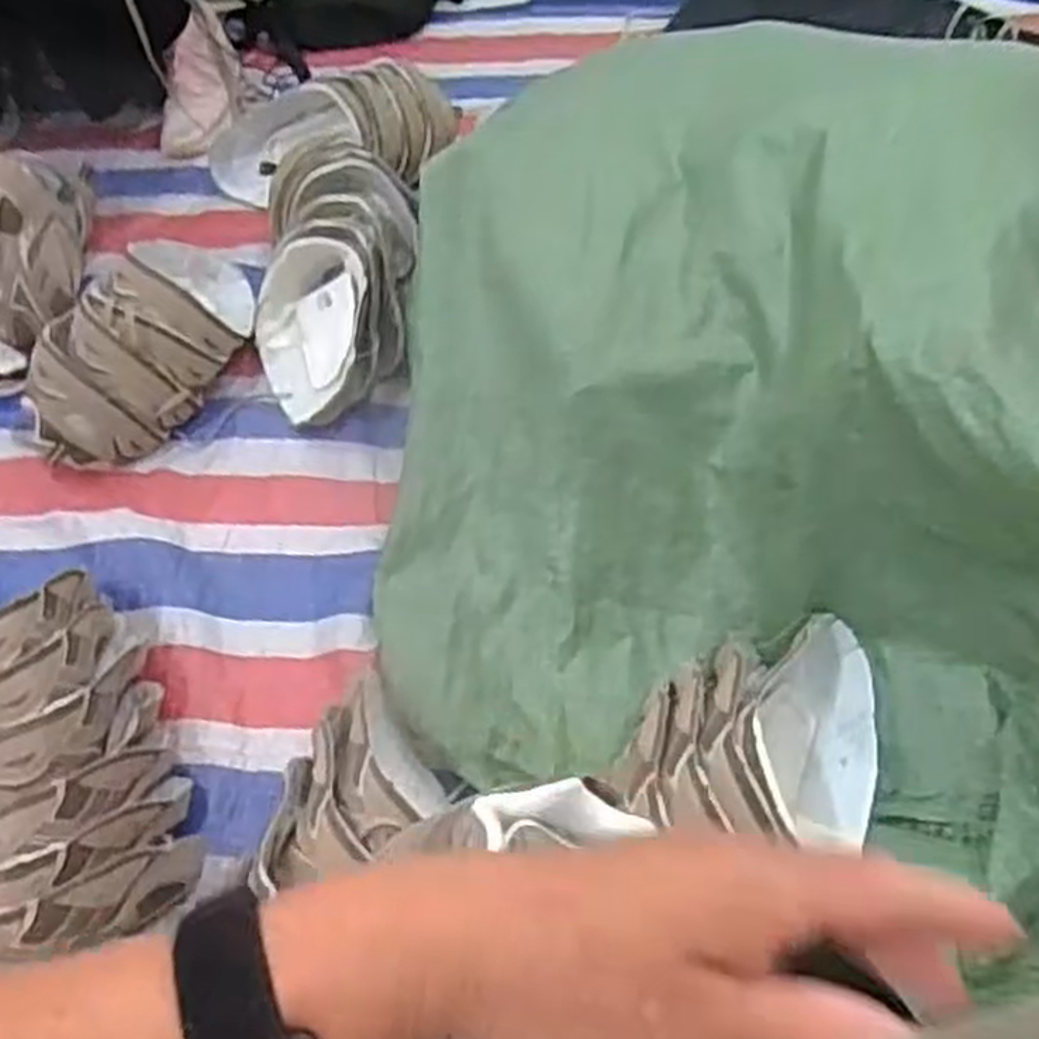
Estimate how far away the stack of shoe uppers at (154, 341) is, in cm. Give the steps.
Edge pixels: (227, 257), (55, 459)
Physical size ≈ 29.8 cm
Size in the image = sqrt((227 - 55)^2 + (459 - 257)^2) = 265 px
Focal length ≈ 1030 px
Depth = focal length * physical size / size in the image = 1030 * 29.8 / 265 = 115.8 cm
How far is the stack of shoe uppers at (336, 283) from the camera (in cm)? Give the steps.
Edge pixels: (349, 141), (318, 426)
Physical size ≈ 33.3 cm
Size in the image = sqrt((349 - 318)^2 + (426 - 141)^2) = 287 px
Depth = focal length * physical size / size in the image = 1030 * 33.3 / 287 = 119.5 cm
